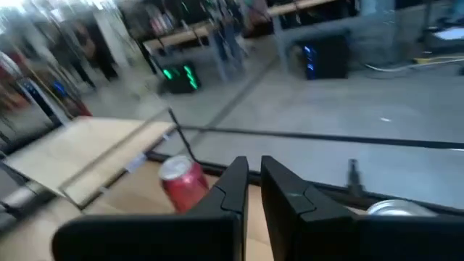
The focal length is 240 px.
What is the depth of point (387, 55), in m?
2.739
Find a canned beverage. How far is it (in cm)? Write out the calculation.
Pixel: (184, 183)
Edges: (165, 192), (201, 170)
Apparent span = sqrt((201 - 165)^2 + (192 - 170)^2) = 42 px
Physical span: about 6.2 cm
Distance = focal length * physical span / apparent span = 240 * 6.2 / 42 = 35.4 cm
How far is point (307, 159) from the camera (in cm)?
166.9
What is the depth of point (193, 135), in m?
2.442
